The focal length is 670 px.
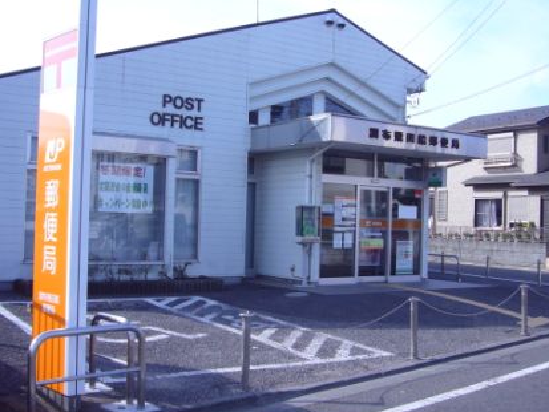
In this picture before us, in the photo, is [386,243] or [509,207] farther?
[509,207]

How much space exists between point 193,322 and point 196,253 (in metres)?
4.49

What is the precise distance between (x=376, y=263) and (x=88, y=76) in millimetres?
11574

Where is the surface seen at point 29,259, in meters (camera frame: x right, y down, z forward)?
(-4.93, 1.09, 13.50)

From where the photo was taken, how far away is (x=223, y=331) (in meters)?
10.5

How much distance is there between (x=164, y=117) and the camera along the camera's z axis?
15.1 meters

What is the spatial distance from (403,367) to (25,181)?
28.1 ft

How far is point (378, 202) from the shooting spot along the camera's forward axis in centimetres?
1659

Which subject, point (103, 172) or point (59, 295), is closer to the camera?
point (59, 295)

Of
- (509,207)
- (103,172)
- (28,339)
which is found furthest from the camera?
(509,207)

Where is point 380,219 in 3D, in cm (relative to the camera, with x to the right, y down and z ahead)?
(264, 35, 1659)

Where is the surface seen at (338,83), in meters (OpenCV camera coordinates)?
(1.74, -3.36, 18.31)

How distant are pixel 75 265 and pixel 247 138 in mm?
10593

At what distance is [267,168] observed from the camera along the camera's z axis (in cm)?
1681

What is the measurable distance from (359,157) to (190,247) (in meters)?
4.62

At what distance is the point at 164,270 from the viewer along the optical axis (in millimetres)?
14812

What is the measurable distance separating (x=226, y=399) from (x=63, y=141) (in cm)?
301

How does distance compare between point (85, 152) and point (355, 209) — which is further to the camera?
point (355, 209)

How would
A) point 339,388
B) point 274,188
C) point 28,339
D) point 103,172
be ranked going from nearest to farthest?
point 339,388
point 28,339
point 103,172
point 274,188

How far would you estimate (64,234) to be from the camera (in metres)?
6.20

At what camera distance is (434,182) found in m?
17.2

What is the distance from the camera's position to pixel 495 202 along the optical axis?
3371 cm

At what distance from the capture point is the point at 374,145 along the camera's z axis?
15.0m
